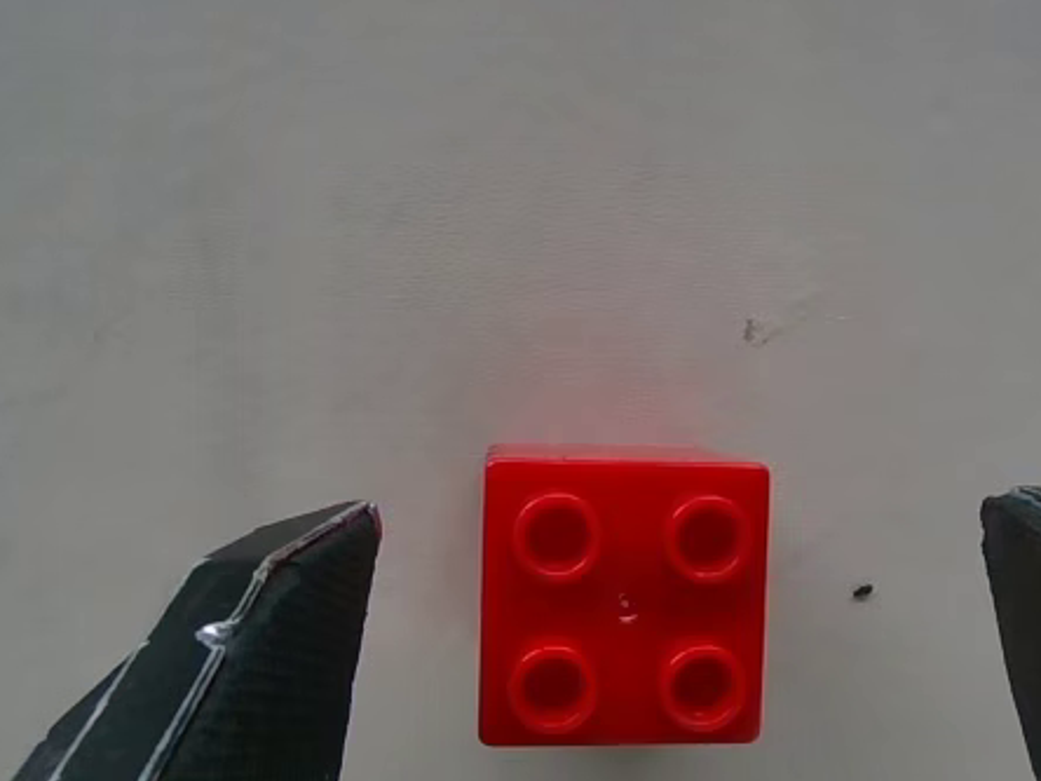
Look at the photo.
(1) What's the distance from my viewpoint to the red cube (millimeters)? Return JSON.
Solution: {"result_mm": 102}
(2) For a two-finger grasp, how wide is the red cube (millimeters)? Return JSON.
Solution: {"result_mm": 31}
